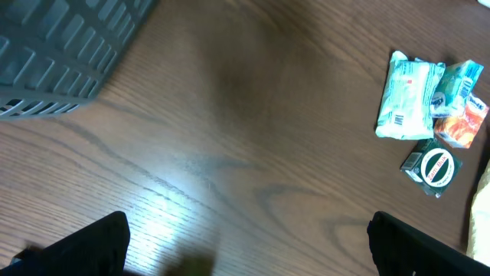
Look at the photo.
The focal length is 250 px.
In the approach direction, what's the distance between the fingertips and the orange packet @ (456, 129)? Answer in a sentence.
Along where the gripper points, the separation between its tips and the orange packet @ (456, 129) is 25 cm.
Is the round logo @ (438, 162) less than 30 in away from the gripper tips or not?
yes
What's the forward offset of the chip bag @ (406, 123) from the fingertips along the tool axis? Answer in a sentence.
Depth-wise, along the approach, the chip bag @ (406, 123) lies in front of the fingers by 25 cm.
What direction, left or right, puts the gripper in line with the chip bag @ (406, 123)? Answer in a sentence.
Relative to the gripper, the chip bag @ (406, 123) is on the right.
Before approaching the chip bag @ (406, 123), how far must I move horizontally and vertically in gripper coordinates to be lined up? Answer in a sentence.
Aligning the claw with the chip bag @ (406, 123) in the gripper's frame takes 22 cm to the right and 6 cm down.
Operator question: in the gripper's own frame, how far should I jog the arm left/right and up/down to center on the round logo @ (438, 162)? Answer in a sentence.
In gripper coordinates, pointing the fingers straight at the round logo @ (438, 162) calls for a shift of 28 cm to the right and 12 cm down.
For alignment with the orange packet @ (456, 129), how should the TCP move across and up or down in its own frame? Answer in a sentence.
To center the orange packet @ (456, 129) on the tool axis, the gripper moves 30 cm to the right and 7 cm down.
